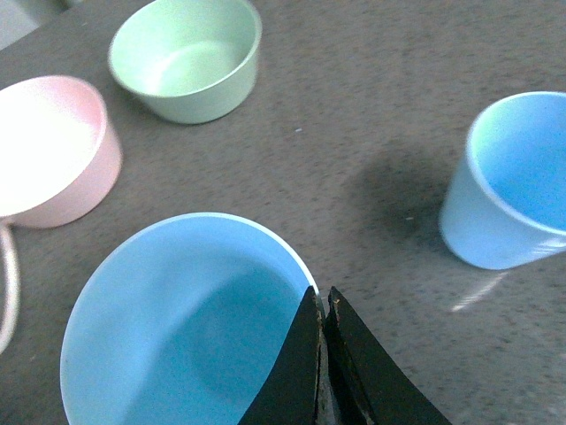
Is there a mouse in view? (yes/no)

no

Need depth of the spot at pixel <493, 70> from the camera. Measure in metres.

0.283

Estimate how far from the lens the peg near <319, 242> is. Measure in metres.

can't see any peg

